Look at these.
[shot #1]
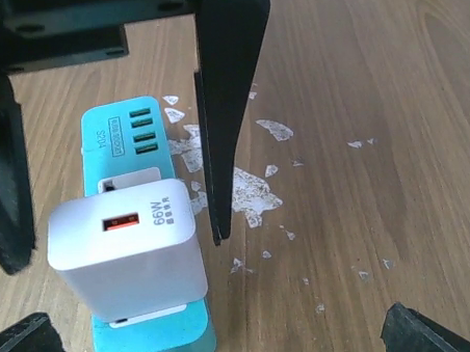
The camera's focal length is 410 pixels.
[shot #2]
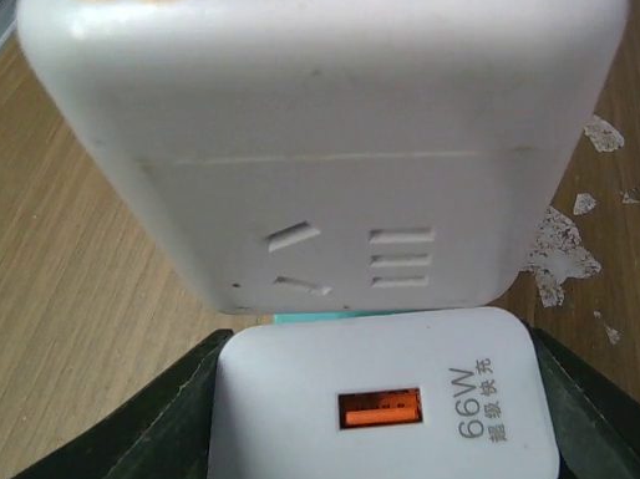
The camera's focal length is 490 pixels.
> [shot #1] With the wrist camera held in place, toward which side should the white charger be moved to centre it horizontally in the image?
right
